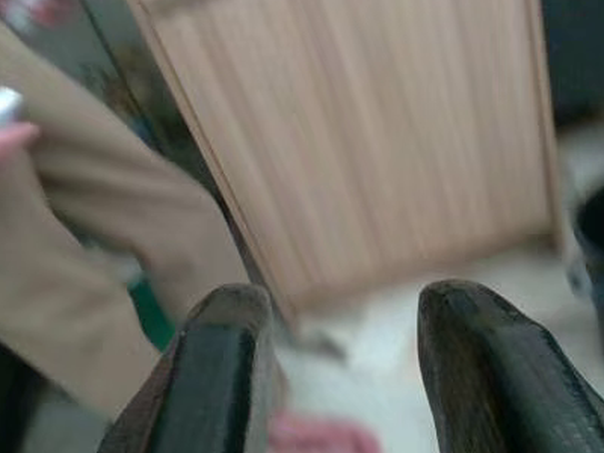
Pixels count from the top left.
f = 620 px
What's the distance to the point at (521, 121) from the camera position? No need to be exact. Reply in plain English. Around 1040 millimetres.
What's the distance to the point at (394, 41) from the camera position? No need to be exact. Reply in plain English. Around 956 millimetres.
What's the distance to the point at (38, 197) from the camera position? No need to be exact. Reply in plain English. Around 658 millimetres.
